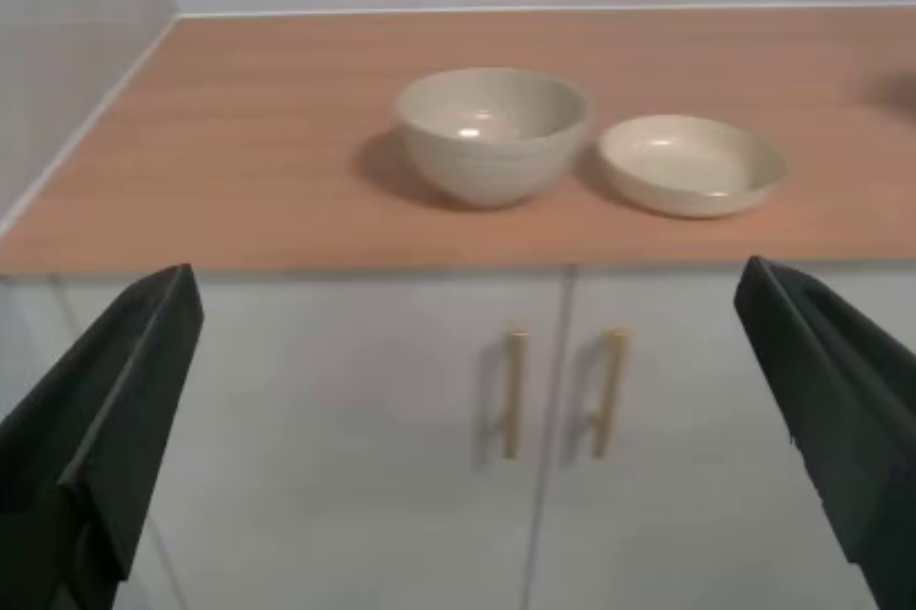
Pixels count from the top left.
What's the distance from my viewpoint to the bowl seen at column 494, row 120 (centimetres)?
~59.7 cm

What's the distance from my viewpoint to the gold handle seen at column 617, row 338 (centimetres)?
~57.5 cm

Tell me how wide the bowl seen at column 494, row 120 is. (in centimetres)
~12.5 cm

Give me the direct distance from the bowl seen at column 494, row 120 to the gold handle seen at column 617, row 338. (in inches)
~8.0 in

